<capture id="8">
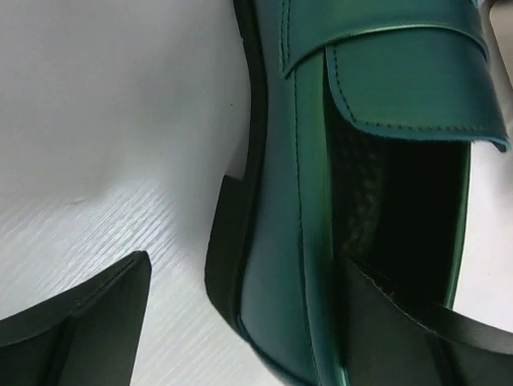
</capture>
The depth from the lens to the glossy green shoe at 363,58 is 11.6 centimeters.
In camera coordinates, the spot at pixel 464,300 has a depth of 34.8 centimeters.
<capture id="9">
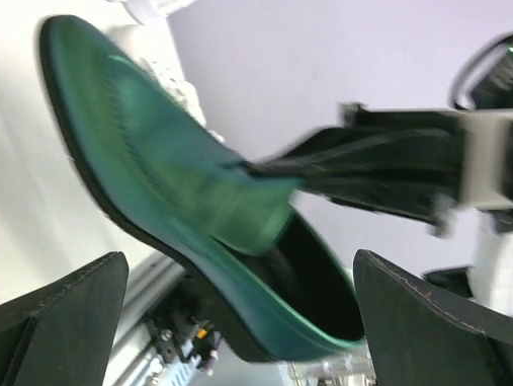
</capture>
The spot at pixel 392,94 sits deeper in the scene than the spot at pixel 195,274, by 44.1 centimeters.
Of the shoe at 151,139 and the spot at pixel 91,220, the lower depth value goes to the shoe at 151,139.
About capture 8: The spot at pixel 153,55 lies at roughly 16.2 centimeters from the camera.
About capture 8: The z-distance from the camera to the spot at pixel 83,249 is 17.2 centimeters.
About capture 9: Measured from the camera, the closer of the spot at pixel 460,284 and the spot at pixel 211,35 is the spot at pixel 460,284.
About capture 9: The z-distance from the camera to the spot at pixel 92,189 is 23.7 centimeters.
